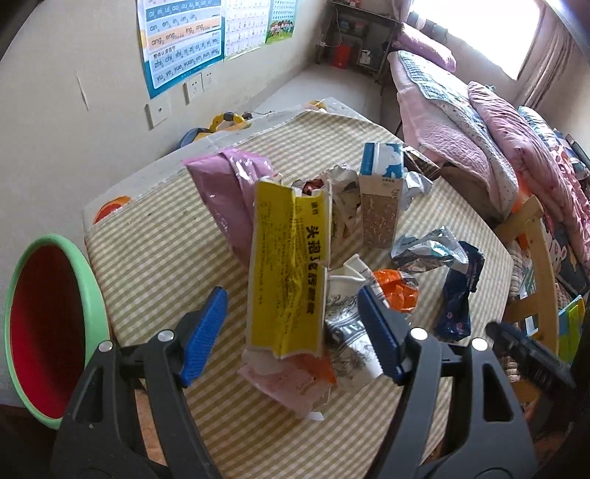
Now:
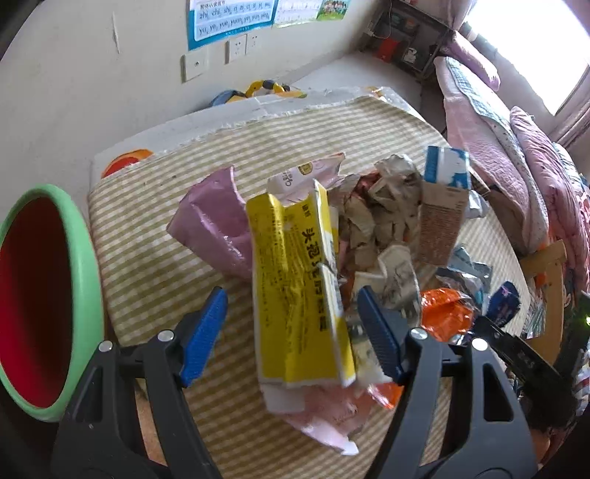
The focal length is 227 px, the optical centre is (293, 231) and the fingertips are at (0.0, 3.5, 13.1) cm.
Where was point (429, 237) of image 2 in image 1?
[372, 224]
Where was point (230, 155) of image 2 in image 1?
[190, 190]
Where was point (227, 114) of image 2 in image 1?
[186, 155]
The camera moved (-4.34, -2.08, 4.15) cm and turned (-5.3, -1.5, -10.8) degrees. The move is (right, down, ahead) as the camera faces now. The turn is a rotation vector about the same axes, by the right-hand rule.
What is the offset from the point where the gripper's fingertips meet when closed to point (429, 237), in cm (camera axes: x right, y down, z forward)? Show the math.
Same point in image 1: (372, 224)
Lens distortion: too large to triangulate
Depth by eye ≈ 17.2 cm
Right of the camera ≈ 11.9 cm
Down from the camera ≈ 0.6 cm
From the fingertips = (right, down, depth) - fingertips = (11.9, 0.6, 17.2) - (0.0, 3.5, 13.1) = (11.9, -2.9, 4.1) cm
Would closing now pinch that exact spot? no
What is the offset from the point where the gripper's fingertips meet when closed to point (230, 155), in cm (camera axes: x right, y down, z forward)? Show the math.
Same point in image 1: (190, 190)
Lens distortion: too large to triangulate
Depth by eye ≈ 21.5 cm
Right of the camera ≈ -6.3 cm
Down from the camera ≈ -7.7 cm
From the fingertips = (right, down, depth) - fingertips = (-6.3, -7.7, 21.5) - (0.0, 3.5, 13.1) = (-6.3, -11.2, 8.4) cm
Would closing now pinch that exact spot? no
